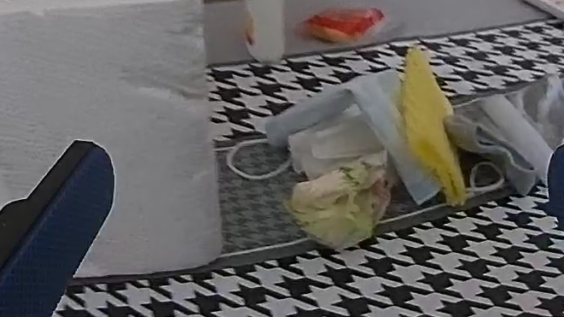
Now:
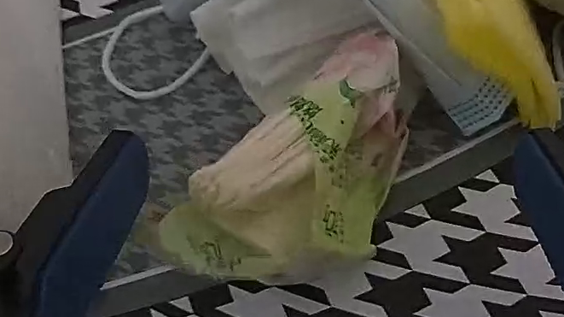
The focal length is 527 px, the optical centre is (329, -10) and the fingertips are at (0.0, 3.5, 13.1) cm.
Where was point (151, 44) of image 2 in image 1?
[255, 156]
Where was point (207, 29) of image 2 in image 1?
[295, 146]
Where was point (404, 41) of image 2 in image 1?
[392, 155]
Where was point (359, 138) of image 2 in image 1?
[367, 188]
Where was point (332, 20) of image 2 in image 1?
[360, 146]
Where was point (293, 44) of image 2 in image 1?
[339, 156]
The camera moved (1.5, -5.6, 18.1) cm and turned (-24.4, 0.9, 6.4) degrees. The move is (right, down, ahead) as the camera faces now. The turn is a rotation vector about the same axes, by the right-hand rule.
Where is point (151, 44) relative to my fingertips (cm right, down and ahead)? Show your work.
In image 1: (255, 156)
Lens distortion: too large to triangulate
Depth by eye ≈ 19.6 cm
Right of the camera ≈ -6.9 cm
Down from the camera ≈ 2.1 cm
Offset = (right, down, depth) - fingertips = (-6.9, 2.1, 19.6) - (0.0, 3.5, 13.1) = (-6.9, -1.4, 6.5) cm
Between the fingers? no
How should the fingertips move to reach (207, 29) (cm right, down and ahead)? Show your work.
In image 1: (295, 146)
Lens distortion: too large to triangulate
Depth by eye ≈ 16.7 cm
Right of the camera = (x - centre x) * depth / focal length = (207 - 329) * 16.7 / 527 = -3.9 cm
Down from the camera = (y - centre y) * depth / focal length = (29 - (-10)) * 16.7 / 527 = 1.2 cm
Offset = (right, down, depth) - fingertips = (-3.9, 1.2, 16.7) - (0.0, 3.5, 13.1) = (-3.9, -2.3, 3.6) cm
Between the fingers? no
